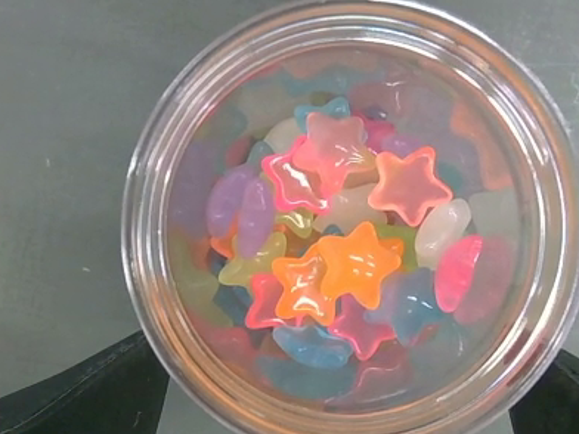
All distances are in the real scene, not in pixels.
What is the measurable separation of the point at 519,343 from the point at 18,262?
0.174m

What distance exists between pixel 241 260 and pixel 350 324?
0.079 feet

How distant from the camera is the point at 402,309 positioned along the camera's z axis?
10.6 centimetres

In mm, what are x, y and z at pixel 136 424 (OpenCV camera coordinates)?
(-34, 46, 127)

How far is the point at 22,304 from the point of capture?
207 mm

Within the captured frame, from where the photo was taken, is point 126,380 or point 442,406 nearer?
point 442,406

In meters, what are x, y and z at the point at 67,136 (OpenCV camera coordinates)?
(-0.076, -0.027, 0.207)

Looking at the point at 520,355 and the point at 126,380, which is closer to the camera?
the point at 520,355

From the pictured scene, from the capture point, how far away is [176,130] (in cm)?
11.3

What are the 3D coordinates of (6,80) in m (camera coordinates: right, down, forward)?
(-0.097, -0.046, 0.209)

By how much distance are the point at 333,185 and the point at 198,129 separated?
0.092 feet

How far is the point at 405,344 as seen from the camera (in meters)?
0.105

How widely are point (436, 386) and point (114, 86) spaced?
0.155m

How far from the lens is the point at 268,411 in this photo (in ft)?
0.344

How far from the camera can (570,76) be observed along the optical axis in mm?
198

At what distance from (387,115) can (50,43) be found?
5.69 inches

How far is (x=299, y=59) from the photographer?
113 millimetres

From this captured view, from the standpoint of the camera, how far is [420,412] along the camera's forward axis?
102 millimetres

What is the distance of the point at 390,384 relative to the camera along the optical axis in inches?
4.12
